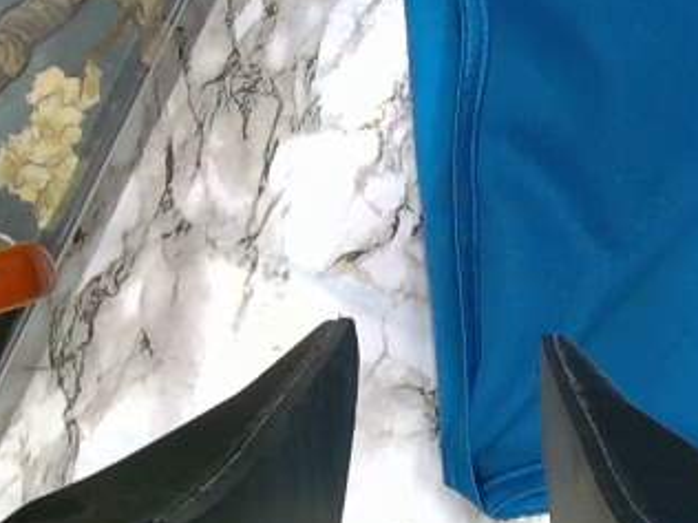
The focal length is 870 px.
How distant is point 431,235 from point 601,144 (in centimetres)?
5.8

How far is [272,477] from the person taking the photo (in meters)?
0.095

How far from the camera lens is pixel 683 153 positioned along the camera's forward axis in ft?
0.815

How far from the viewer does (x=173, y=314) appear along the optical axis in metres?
0.259

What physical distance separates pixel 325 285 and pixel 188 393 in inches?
1.96

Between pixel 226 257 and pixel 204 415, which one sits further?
pixel 226 257

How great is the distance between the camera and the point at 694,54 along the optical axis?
249mm

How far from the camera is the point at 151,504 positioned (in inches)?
3.17

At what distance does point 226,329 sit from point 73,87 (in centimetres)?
8.1

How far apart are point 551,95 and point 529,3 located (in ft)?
0.094

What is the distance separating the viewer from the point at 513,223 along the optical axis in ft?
0.818

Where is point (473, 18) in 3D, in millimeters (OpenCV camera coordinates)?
(37, -72, 251)

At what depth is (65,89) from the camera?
256mm

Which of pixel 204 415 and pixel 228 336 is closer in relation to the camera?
pixel 204 415

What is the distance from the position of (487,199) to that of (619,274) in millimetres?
45

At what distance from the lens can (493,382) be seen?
0.245 meters

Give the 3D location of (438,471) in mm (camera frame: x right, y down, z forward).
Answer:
(27, 62, 255)

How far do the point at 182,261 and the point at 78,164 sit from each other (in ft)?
0.130

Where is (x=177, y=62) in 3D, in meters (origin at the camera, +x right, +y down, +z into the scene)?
(-0.049, -0.058, 0.259)

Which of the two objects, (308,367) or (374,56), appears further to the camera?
(374,56)

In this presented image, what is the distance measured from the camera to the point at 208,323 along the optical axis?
0.258 m
